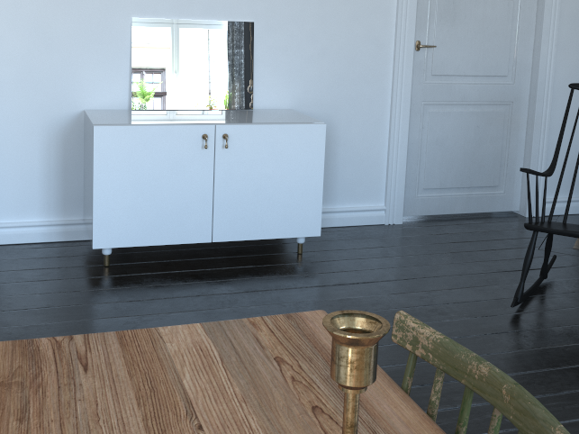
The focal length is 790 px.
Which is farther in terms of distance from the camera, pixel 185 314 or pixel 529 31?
pixel 529 31

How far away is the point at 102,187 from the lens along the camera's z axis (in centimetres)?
386

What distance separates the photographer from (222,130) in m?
3.98

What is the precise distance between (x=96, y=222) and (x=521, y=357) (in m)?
2.04

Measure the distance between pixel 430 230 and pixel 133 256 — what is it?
185 centimetres

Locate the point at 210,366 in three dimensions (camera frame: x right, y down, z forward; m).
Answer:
(-0.14, 0.26, 1.43)

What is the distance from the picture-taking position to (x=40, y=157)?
4265 millimetres

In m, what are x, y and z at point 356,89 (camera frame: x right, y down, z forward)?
(0.41, -0.77, 4.77)

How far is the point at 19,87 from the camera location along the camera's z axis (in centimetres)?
413

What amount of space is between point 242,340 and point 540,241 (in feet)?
12.0

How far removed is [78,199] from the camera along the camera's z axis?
4394 mm

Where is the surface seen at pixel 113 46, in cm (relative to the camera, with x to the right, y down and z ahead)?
(-96, -93, 423)

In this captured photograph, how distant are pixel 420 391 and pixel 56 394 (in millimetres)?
1859

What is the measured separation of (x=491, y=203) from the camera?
5363 mm

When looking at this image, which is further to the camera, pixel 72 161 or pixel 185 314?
pixel 72 161

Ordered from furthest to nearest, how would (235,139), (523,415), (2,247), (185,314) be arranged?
(2,247)
(235,139)
(185,314)
(523,415)

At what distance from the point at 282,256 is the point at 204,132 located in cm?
83

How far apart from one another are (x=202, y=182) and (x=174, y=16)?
0.99m

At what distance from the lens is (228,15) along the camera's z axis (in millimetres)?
4389

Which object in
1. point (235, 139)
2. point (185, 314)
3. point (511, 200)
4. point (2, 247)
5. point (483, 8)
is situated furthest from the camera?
point (511, 200)

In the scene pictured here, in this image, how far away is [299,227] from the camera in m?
4.26

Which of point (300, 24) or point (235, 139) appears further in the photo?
point (300, 24)

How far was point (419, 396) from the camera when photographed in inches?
114
